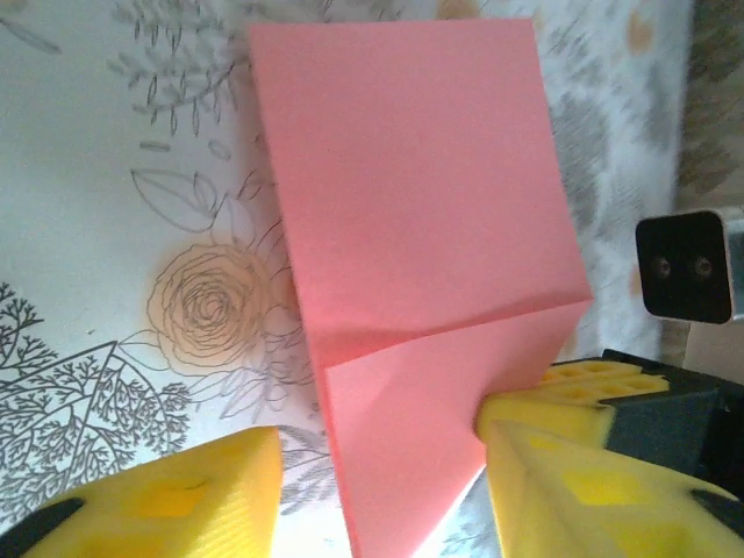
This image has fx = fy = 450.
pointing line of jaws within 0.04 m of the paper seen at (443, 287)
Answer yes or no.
Yes.

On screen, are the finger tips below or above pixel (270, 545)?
Above.

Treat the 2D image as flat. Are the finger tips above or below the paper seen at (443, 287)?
Below.

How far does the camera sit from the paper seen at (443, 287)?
0.144 m.

